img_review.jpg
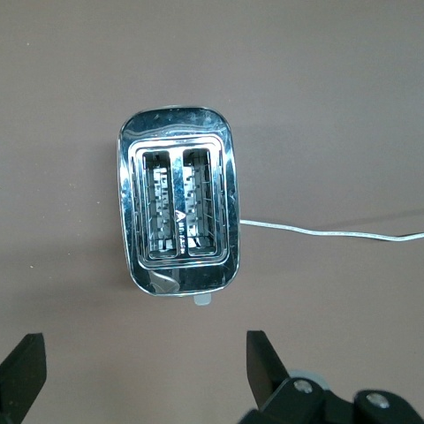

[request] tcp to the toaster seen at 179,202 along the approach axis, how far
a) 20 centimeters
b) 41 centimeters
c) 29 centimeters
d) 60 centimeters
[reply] c)
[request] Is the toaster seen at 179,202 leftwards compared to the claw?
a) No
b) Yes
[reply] a)
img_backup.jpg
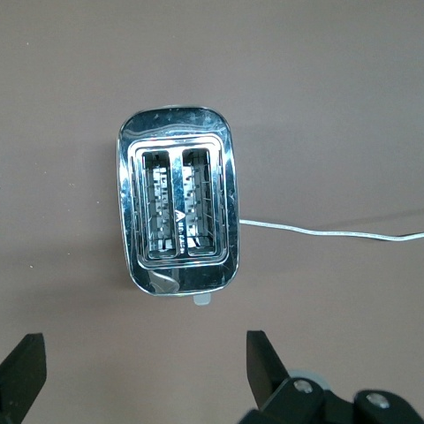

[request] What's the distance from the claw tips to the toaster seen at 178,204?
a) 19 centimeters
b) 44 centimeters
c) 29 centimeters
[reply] c)
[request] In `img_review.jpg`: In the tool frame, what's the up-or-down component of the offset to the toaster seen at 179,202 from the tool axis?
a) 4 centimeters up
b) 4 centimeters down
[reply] a)
